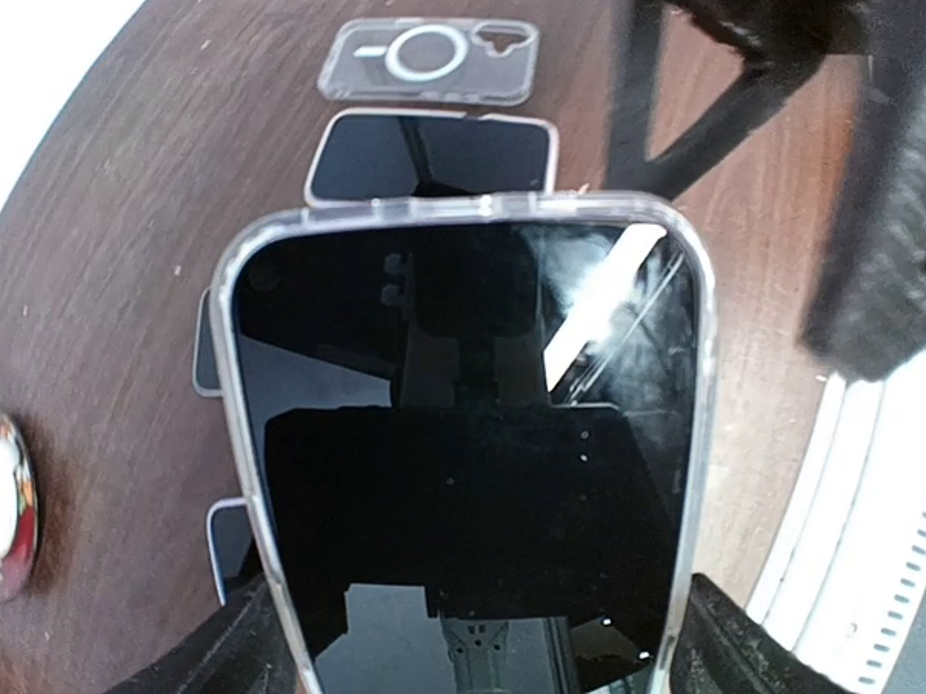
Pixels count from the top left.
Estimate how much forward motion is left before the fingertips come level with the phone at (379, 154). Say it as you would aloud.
Twenty-six centimetres
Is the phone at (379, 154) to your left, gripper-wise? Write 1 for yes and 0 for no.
1
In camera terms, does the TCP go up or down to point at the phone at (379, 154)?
Up
